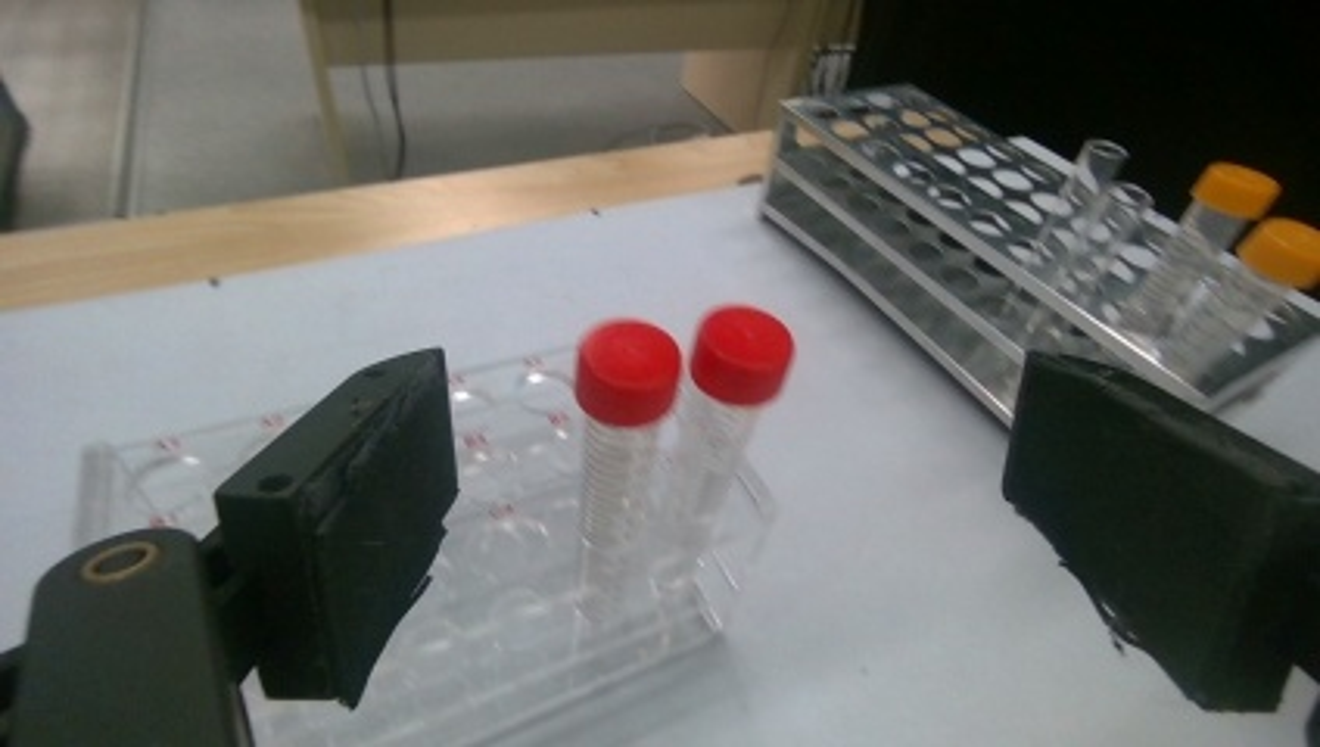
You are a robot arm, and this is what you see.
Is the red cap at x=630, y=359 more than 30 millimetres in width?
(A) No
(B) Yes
A
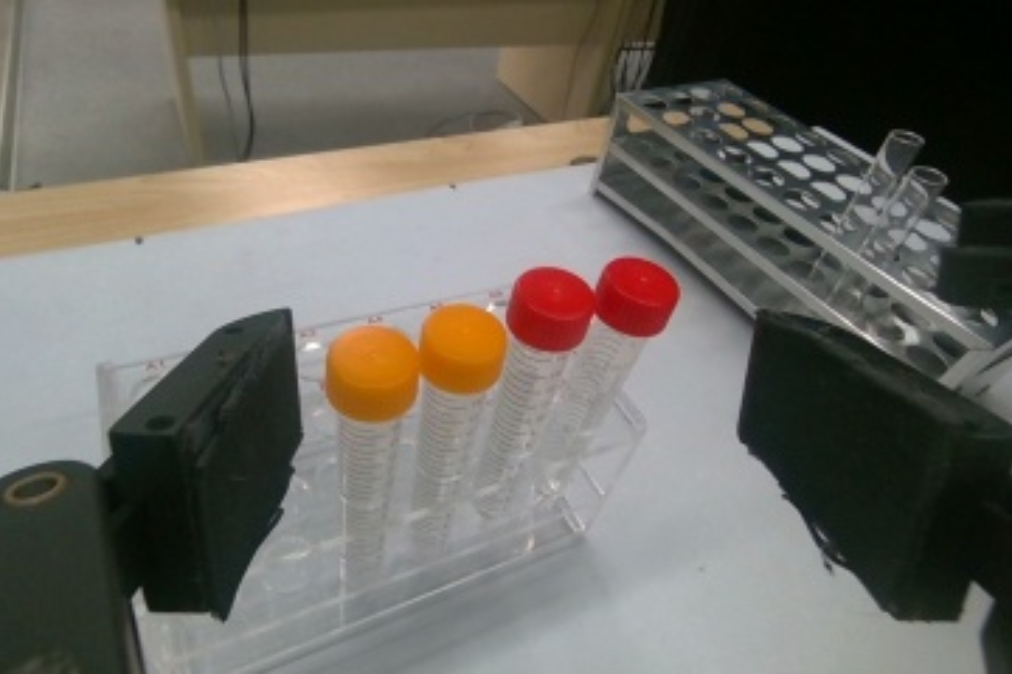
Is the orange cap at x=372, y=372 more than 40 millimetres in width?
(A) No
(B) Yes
A
